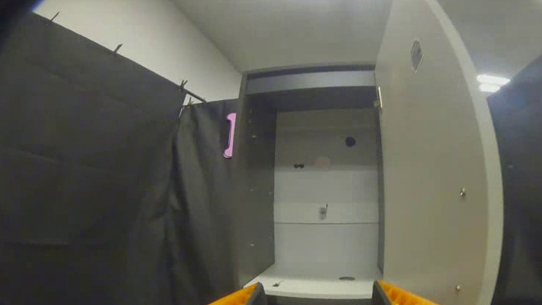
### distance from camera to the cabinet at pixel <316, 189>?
roughly 31.7cm

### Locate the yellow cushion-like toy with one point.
This image doesn't seem to have a yellow cushion-like toy in it.

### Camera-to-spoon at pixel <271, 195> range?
I don't see any spoon in this image.

